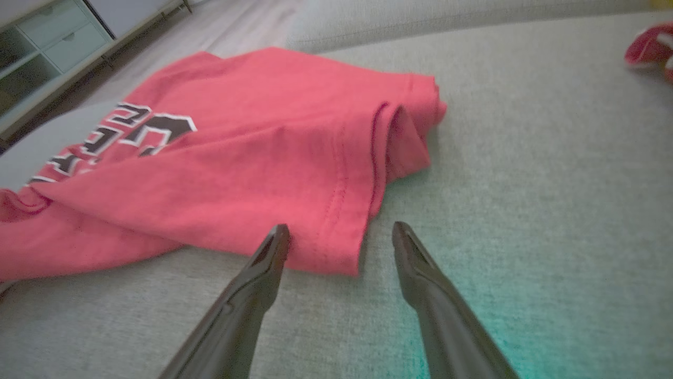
Operator: which of the point at (490, 243) and the point at (221, 187) does the camera see from farther away
Return JSON.
Robot: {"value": "point at (221, 187)"}
Operator: which of the point at (540, 338) and the point at (93, 18) does the camera see from farther away
Return JSON.
Robot: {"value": "point at (93, 18)"}
Operator: which of the point at (578, 138) and the point at (94, 59) does the camera see from farther away
Return JSON.
Robot: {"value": "point at (94, 59)"}
Operator: Less than 2 inches from the camera: is that where the point at (101, 310) is? Return JSON.
Robot: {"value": false}
Operator: Measure the straight-line distance from the point at (94, 59) to the point at (221, 187). I need it in inches. Return JSON.
Robot: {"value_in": 90.5}
Operator: What is the direct line distance between the point at (540, 338) and the point at (93, 18)? I need it in inches. Return JSON.
Robot: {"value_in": 99.4}
Operator: Measure how far the point at (578, 138) and the point at (490, 243) are from each other. I need it in inches. Return JSON.
Robot: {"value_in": 3.2}
